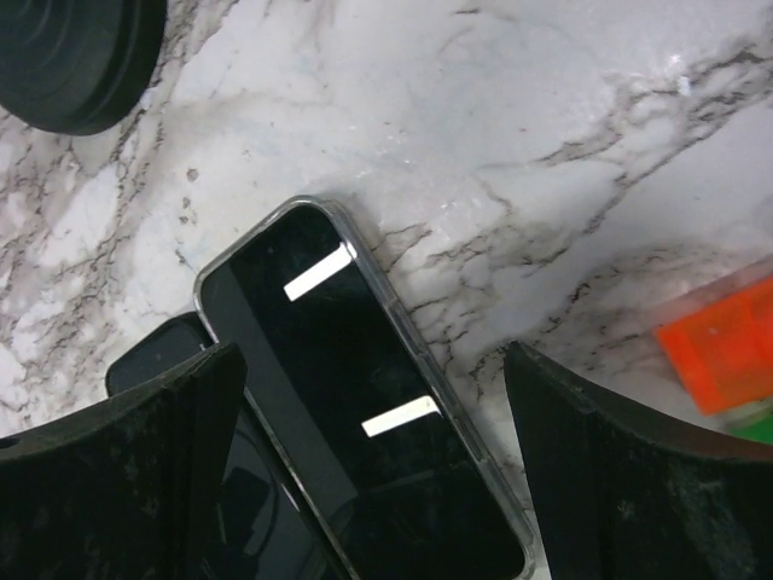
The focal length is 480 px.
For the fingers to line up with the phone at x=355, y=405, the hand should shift 6 mm left.
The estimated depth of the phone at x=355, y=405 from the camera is 166 mm.
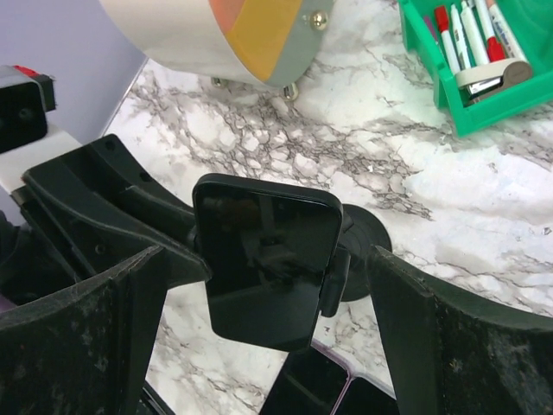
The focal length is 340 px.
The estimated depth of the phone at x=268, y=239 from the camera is 167 mm.
